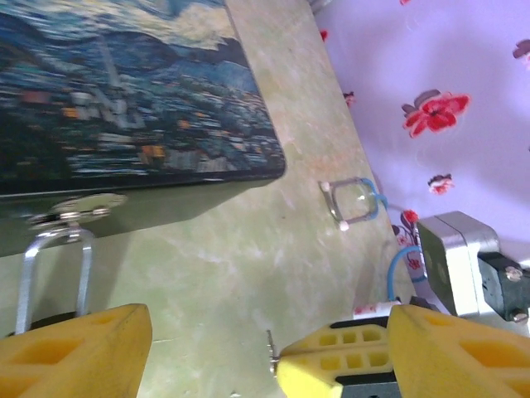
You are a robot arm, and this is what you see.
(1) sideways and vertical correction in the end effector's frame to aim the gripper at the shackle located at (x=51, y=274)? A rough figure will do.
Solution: Left: 11 cm, then down: 4 cm
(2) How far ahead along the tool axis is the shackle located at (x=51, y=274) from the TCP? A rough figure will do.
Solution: Approx. 5 cm
